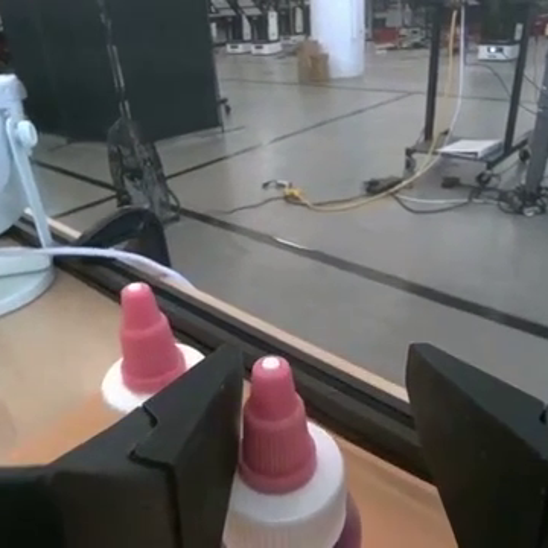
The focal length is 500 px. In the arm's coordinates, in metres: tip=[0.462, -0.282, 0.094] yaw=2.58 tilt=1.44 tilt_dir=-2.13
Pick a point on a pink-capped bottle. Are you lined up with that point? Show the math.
Pink-capped bottle: pixel (280, 455)
Where the gripper would land if lowered vertically: below the picture
Error right in the picture ≈ -0.010 m
Error up in the picture ≈ -0.022 m, after correcting for the viewing angle (in raw pixels, the point is above the landing spot)
Picture right, in the arm's axes = (cos(yaw), sin(yaw)) = (cos(2.58), sin(2.58)) = (-0.846, 0.533)
Picture up, in the arm's axes = (-sin(yaw), cos(yaw)) = (-0.533, -0.846)
Move = error right * picture right + error up * picture up = -0.010 * (-0.846, 0.533) + (-0.022) * (-0.533, -0.846) = (0.020, 0.013) m
Goal = tip + move = (0.462, -0.282) + (0.020, 0.013) = (0.482, -0.269) m
Length of the move = sqrt(0.020^2 + 0.013^2) = 0.024 m
Lined up (within 0.02 m)? 0.024 >= 0.02, so no
